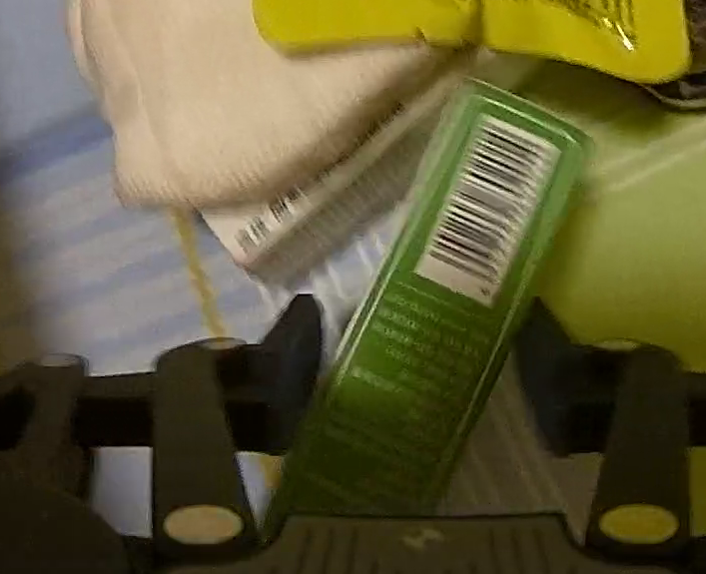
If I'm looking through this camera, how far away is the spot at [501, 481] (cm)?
approximately 19.1 cm
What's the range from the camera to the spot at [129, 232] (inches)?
approximately 8.2 in
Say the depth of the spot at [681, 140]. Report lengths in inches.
approximately 8.0 in
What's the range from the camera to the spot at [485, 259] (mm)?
approximately 145 mm
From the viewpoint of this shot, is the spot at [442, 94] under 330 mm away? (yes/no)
yes
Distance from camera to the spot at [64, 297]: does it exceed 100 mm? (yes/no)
yes
